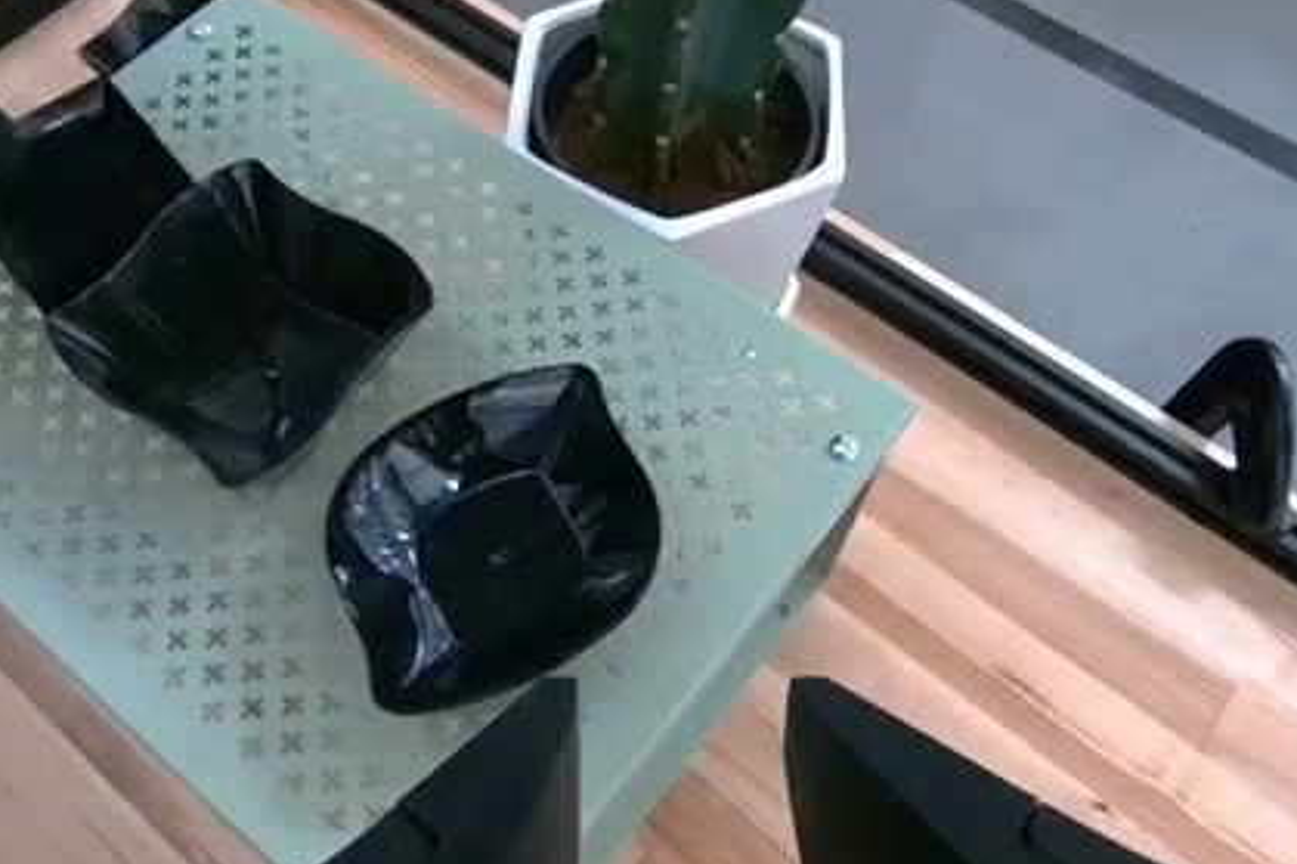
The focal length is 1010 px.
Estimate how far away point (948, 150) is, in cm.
166.5
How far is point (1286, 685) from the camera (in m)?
0.434
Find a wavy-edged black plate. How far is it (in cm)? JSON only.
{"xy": [496, 528], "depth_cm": 27.4}
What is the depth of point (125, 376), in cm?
29.0
